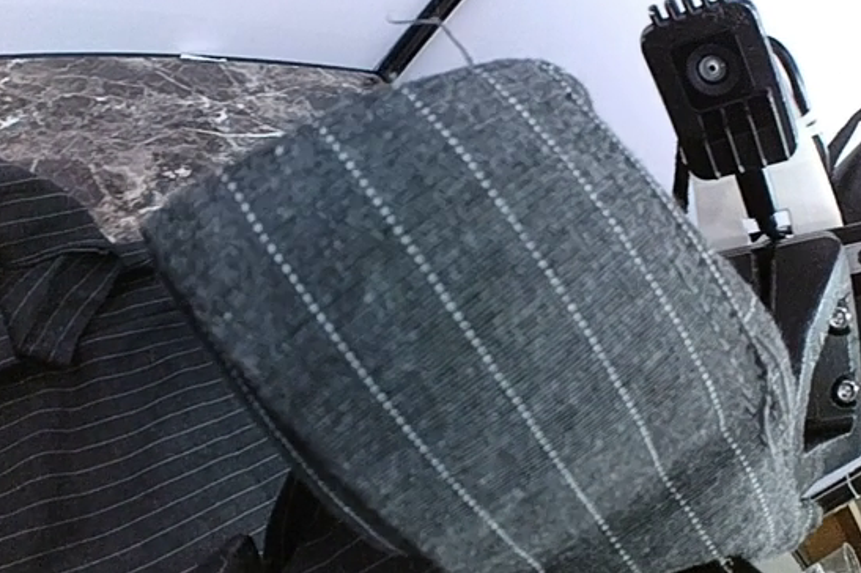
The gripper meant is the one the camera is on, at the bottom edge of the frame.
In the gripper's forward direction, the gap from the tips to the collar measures 16.4 centimetres.
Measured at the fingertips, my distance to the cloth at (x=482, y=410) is 5.4 centimetres.
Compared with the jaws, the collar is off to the left.
